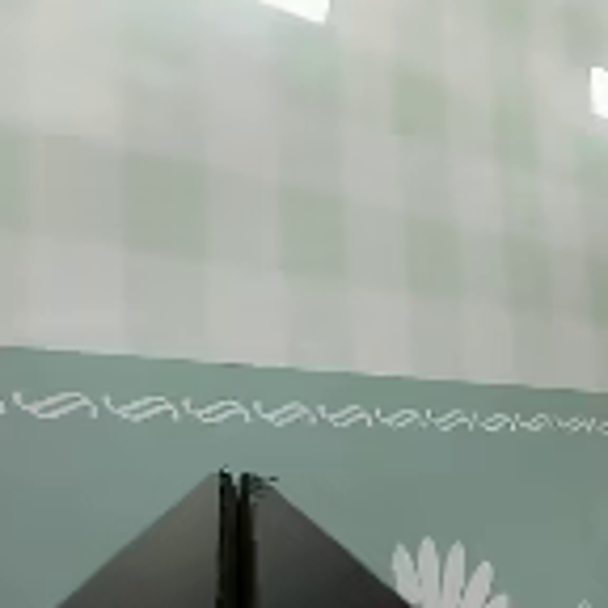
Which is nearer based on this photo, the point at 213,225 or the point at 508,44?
the point at 213,225

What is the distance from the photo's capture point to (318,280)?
0.431 metres

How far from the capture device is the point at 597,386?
1.865 feet

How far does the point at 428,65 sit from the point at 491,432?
182 millimetres

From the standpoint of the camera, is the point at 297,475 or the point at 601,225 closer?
the point at 297,475

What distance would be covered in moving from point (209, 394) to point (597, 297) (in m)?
0.287

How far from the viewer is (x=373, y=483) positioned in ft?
1.424

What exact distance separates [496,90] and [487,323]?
127 millimetres

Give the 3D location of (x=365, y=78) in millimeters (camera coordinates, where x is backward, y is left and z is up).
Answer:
(-472, -28, 103)

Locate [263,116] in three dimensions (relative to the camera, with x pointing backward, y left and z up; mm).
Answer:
(-425, 17, 78)

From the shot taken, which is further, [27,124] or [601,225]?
[601,225]

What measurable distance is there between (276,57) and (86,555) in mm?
223

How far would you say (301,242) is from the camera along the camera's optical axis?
16.86 inches

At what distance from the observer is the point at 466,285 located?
0.501 meters

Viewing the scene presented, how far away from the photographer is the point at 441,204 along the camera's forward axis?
19.57 inches

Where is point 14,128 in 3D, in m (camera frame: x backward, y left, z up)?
(-0.343, 0.098, 0.060)

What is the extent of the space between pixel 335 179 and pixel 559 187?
7.00 inches

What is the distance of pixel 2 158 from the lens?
1.110 feet

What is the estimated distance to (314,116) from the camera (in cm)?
44.6

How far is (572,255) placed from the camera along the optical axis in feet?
1.874

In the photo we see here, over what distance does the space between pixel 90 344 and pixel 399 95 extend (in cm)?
21.4
